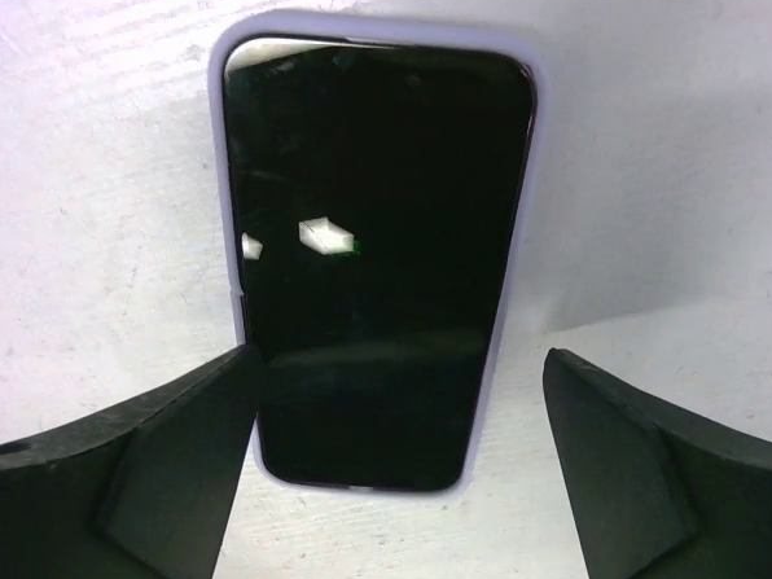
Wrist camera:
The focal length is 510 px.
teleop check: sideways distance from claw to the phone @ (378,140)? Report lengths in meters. 0.005 meters to the left or so.
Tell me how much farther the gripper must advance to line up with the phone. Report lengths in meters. Around 0.023 meters to go.
